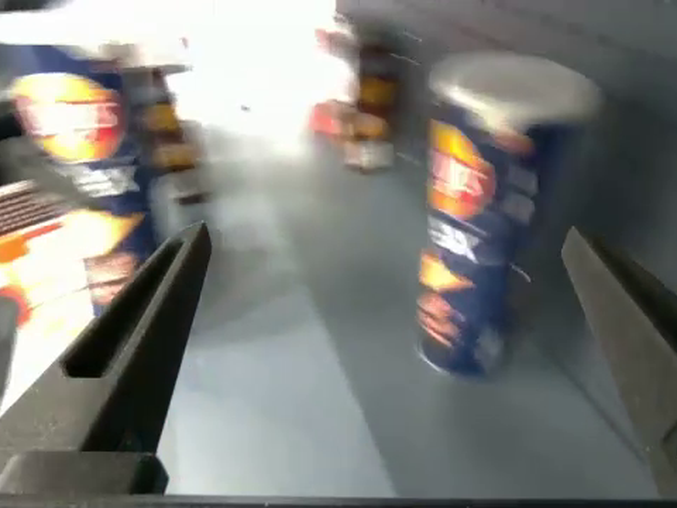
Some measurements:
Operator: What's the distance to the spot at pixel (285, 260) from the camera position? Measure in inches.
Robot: roughly 18.1 inches
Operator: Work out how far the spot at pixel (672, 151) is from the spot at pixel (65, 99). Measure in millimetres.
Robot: roughly 323 millimetres
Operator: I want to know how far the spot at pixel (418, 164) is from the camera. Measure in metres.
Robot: roughly 0.530 metres
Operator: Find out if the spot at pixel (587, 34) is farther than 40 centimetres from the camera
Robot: no
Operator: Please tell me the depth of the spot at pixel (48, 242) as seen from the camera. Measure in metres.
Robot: roughly 0.681 metres
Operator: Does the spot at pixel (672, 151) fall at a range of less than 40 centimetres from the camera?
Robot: yes
